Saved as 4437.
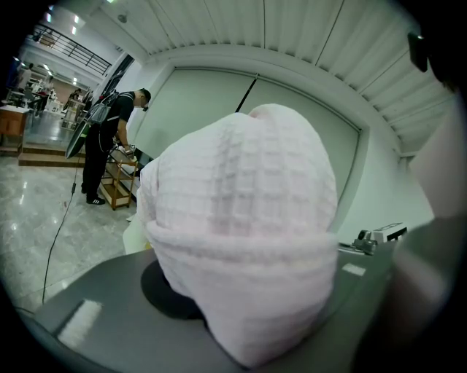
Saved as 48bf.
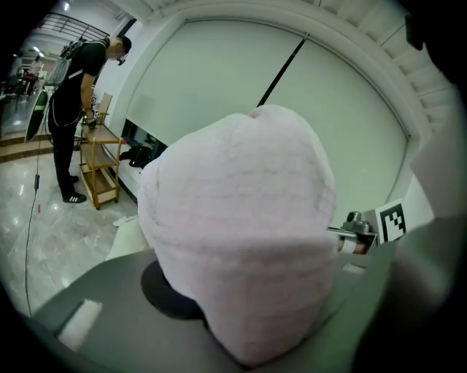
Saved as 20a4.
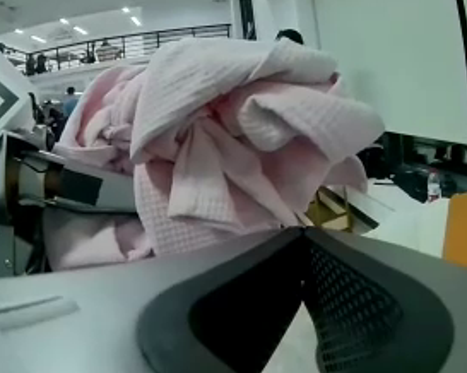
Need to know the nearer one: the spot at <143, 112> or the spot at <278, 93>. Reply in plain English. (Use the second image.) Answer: The spot at <278, 93> is in front.
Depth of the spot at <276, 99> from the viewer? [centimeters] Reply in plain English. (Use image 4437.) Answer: 119 cm or so.
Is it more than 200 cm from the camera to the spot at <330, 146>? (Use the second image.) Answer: no
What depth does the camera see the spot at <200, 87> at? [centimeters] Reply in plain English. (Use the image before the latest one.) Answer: 81 cm, roughly.
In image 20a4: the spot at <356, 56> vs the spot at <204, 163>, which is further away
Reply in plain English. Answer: Farther: the spot at <356, 56>
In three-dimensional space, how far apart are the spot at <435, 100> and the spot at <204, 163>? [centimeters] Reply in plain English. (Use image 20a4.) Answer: About 148 cm.
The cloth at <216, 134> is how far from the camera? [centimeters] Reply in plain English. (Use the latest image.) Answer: The cloth at <216, 134> sits about 16 cm away.
